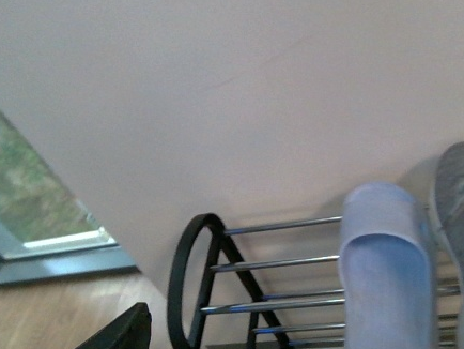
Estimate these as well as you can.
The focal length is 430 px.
<question>Is the pixel column number of the shoe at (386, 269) lower than that of the image's centre column?</question>
<answer>No.</answer>
<question>Suppose a check flags an error unless the shoe sits left of the gripper from the camera's view. Would the check pass?</question>
<answer>No.</answer>
